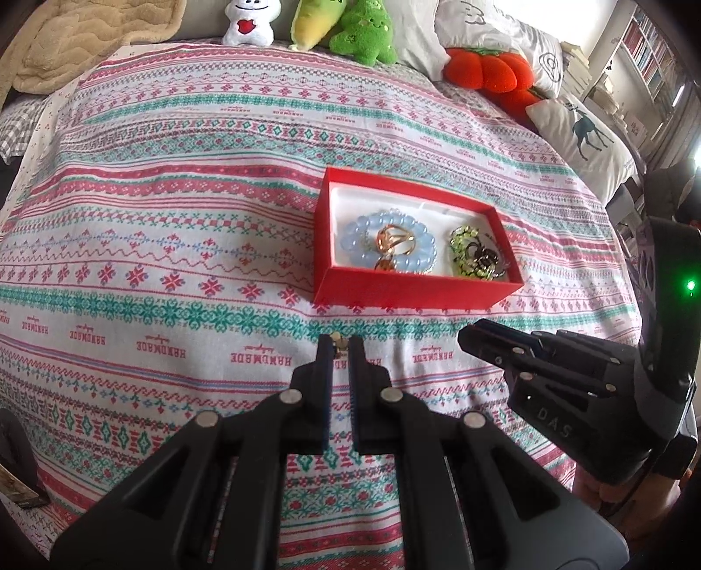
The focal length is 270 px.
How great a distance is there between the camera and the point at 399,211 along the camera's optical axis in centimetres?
22.6

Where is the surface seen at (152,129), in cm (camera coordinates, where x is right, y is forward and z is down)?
(-21.6, 22.2, -17.0)

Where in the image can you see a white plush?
(249, 22)

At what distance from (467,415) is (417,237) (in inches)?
6.67

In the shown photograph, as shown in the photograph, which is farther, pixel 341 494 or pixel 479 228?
pixel 479 228

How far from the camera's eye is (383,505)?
0.13 meters

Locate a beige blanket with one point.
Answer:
(88, 39)

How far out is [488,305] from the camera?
241mm

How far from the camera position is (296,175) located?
0.25 metres

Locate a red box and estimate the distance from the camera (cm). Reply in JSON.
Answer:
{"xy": [412, 289], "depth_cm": 19.5}

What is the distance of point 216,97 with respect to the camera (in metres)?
0.28

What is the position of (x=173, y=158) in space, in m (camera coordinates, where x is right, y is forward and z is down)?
(-0.172, 0.222, -0.123)

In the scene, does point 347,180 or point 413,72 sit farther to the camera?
point 413,72

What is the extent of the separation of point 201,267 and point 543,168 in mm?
609

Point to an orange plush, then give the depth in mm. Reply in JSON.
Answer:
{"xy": [486, 73], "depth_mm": 543}

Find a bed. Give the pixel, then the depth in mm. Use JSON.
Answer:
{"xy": [175, 245], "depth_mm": 176}

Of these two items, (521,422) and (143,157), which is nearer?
(521,422)

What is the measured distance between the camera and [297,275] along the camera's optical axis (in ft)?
0.69

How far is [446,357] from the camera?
212 mm

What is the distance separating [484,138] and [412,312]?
0.40 metres

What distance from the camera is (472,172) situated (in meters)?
0.37

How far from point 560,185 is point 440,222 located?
42.0cm

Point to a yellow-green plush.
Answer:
(313, 22)
